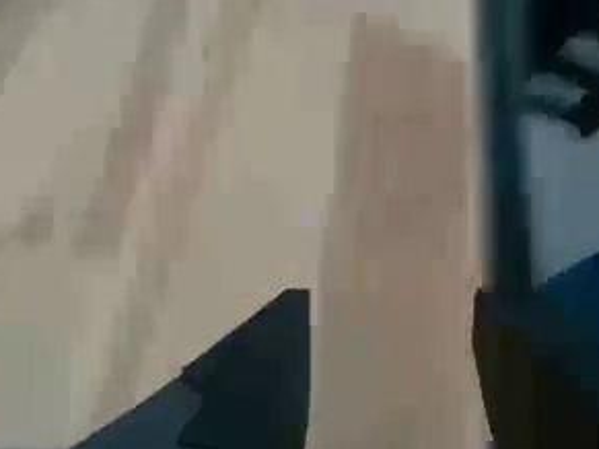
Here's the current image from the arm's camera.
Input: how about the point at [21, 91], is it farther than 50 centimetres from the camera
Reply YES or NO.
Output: NO
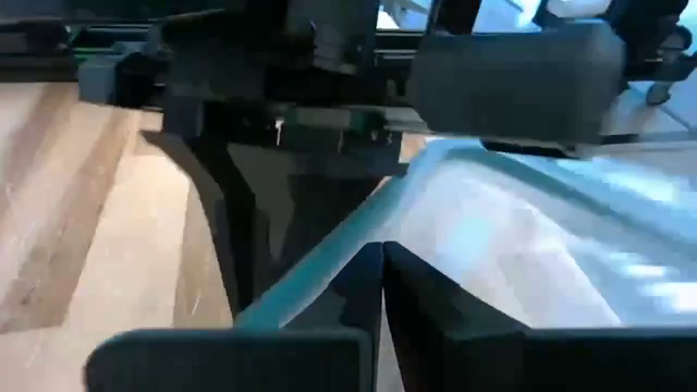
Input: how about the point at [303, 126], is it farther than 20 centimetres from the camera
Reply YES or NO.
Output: NO
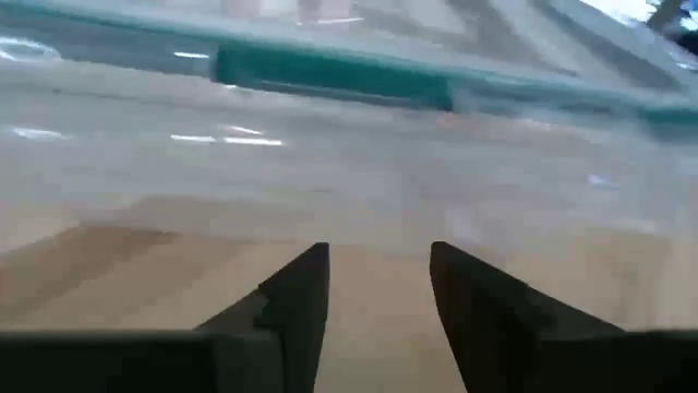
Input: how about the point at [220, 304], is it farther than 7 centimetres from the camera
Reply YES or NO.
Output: YES
